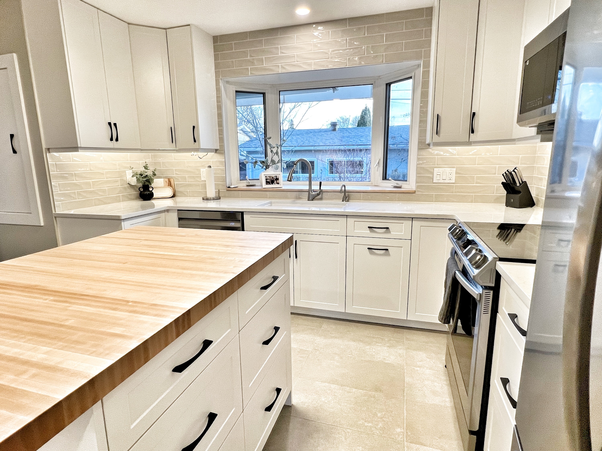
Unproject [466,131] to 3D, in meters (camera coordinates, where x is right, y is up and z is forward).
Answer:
(1.20, 0.68, 2.42)

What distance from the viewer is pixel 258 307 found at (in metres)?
1.31

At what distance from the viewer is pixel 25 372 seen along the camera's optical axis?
1.94 feet

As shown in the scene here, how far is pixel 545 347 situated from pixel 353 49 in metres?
2.78

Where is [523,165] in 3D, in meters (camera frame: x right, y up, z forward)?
(1.69, 0.46, 2.53)

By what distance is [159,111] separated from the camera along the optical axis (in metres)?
3.01

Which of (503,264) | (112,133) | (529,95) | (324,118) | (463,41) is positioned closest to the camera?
(503,264)

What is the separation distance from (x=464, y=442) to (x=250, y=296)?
3.86ft

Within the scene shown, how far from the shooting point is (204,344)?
3.10 feet

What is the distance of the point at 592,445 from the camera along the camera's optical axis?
1.43 feet

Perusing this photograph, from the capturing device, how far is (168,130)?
3.04 meters

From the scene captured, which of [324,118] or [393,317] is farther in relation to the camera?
[324,118]

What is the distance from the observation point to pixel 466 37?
2314 mm

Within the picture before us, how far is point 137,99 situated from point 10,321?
2693 mm

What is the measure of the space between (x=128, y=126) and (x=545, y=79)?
9.67 feet

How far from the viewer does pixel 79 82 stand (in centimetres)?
245

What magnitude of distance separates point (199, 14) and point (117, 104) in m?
1.00

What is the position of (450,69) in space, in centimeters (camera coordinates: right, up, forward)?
(107, 112, 239)

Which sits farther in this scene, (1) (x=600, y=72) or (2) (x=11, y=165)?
(2) (x=11, y=165)

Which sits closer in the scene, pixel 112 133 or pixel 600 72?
pixel 600 72

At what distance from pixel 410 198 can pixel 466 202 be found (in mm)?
439

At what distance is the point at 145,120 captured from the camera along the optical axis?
9.92ft

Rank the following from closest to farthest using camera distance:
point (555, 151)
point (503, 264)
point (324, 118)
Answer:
point (555, 151) < point (503, 264) < point (324, 118)
